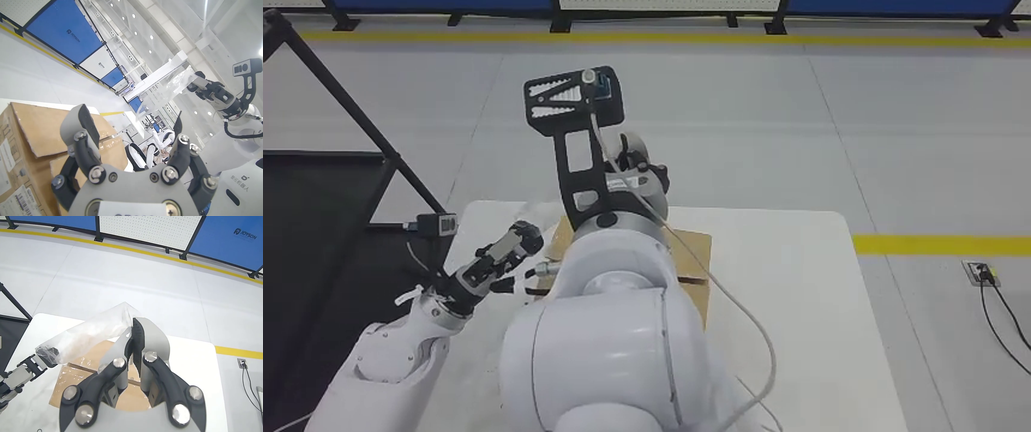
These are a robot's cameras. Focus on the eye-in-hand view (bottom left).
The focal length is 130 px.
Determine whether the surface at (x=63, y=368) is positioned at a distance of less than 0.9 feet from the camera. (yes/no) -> no
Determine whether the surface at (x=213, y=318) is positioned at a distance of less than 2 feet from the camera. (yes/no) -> no
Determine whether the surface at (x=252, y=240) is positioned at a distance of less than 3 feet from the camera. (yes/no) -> no
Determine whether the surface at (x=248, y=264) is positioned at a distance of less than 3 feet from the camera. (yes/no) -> no
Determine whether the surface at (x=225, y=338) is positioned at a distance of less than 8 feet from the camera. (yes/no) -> yes
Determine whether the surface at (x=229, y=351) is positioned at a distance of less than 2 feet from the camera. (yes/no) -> no
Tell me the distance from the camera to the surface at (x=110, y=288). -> 5.3 feet
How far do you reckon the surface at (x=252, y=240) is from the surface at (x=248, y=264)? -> 1.6 feet
